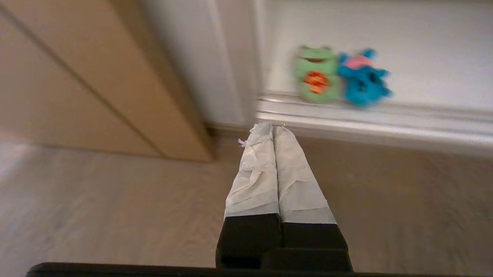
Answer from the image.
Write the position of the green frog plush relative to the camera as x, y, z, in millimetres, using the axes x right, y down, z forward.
(200, -180, 703)
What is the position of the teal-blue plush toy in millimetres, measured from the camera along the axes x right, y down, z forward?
(319, -138, 658)
